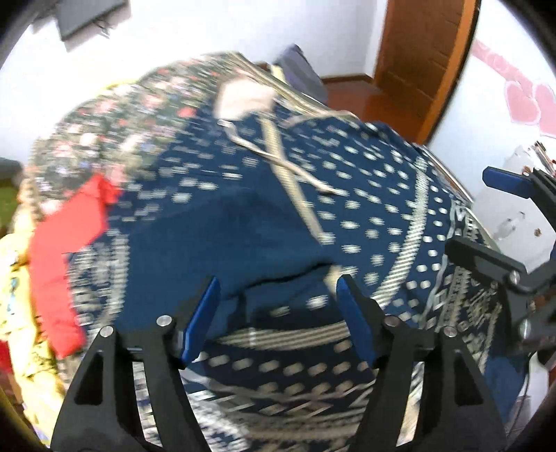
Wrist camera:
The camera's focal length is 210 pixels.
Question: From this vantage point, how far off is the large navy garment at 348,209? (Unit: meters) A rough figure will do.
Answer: 0.21 m

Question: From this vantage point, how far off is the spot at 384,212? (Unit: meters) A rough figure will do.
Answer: 0.21 m

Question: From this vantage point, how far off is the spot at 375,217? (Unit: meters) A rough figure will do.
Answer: 0.21 m

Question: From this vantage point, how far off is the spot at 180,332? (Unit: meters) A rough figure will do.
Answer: 0.07 m

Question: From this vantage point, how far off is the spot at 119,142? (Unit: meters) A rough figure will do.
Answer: 0.34 m

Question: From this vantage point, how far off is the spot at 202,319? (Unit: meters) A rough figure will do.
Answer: 0.08 m

